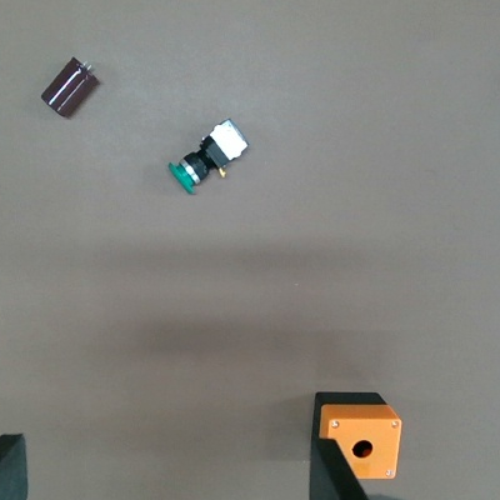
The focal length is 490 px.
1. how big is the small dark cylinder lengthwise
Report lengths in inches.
2.1
